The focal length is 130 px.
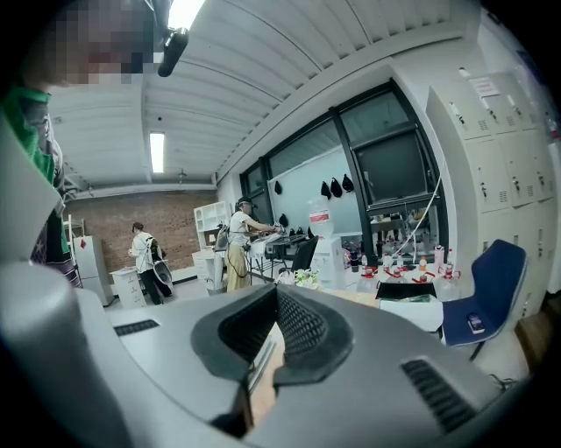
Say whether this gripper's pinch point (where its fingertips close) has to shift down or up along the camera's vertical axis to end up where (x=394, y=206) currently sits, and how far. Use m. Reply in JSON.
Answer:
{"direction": "up", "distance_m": 0.219}

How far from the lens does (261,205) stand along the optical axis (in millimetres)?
3085

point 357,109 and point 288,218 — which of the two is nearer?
point 357,109

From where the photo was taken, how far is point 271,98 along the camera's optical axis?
1.55 m

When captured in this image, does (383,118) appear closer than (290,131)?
Yes

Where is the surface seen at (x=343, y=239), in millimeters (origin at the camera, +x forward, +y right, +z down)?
(1939, 1007, 289)

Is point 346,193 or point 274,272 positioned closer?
point 346,193

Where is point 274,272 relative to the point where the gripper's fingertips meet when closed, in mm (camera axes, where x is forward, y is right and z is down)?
(2230, -65, 899)

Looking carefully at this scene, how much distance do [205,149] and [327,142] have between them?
241.2cm

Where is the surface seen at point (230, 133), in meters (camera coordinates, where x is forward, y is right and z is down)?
(2.163, -0.920, -1.662)

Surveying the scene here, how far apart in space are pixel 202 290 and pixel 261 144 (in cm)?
321.3

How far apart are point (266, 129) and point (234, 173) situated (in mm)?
1660

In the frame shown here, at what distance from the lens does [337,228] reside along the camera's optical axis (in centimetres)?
181.1

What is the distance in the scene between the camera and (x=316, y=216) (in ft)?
4.46

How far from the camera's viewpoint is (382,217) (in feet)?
4.56

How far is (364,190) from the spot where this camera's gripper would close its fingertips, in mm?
1747

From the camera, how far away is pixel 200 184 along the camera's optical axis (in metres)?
3.56

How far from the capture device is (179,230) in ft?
10.61

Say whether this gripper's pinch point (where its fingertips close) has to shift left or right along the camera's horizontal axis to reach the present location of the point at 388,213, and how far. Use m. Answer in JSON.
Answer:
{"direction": "right", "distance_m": 1.294}

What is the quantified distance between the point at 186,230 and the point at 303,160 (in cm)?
358.3

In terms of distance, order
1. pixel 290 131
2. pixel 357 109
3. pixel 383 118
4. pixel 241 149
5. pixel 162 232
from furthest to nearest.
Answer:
pixel 162 232 → pixel 241 149 → pixel 290 131 → pixel 357 109 → pixel 383 118

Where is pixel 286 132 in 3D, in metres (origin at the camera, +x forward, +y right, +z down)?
(2.034, 0.129, -1.526)

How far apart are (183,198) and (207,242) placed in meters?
1.51

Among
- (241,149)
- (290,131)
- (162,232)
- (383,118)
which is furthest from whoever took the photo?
(162,232)

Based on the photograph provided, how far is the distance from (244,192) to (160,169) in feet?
6.69

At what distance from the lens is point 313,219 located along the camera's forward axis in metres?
1.39

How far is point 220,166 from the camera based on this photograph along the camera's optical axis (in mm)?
3352
